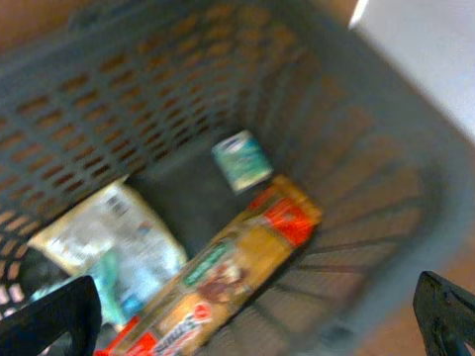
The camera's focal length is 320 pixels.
1. How far sideways must you move the gripper to be aligned with the grey perforated plastic basket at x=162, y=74 in cm?
9.8 to the left
2. Would the hand remain short of the grey perforated plastic basket following a 10 cm forward move along its axis? (Y/N)
Y.
